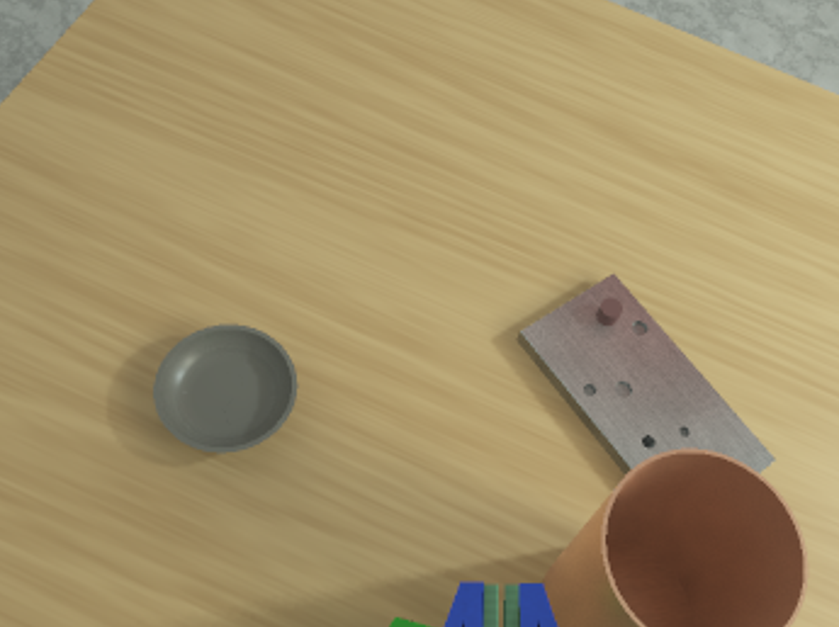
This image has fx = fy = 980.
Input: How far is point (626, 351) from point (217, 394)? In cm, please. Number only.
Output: 24.3
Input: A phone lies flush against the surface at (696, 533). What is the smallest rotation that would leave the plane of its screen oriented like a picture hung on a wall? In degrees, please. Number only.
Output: 0
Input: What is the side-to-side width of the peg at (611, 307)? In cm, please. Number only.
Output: 1.4
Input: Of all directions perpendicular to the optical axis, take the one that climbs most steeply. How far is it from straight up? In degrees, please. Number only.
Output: 62
